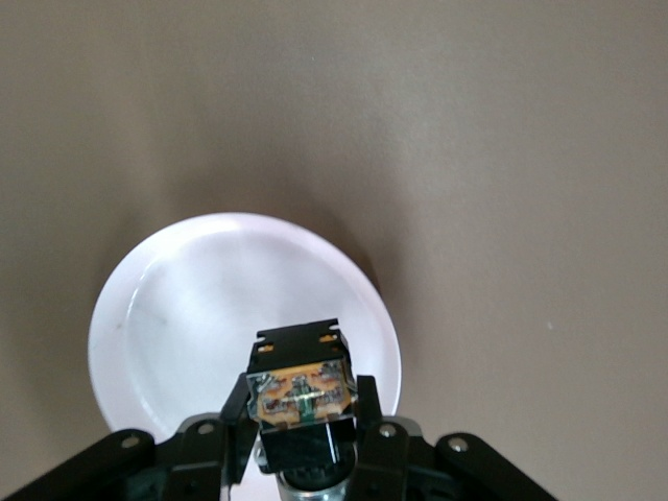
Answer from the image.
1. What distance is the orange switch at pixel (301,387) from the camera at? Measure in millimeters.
Approx. 131 mm.
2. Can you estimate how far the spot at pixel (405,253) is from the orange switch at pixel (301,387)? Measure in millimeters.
Approx. 121 mm.
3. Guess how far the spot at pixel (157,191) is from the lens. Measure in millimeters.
Approx. 234 mm.
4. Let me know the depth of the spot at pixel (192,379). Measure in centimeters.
Approx. 24.8 cm.
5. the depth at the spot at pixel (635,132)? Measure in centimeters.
Approx. 21.3 cm.
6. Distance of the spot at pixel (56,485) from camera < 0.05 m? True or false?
False.
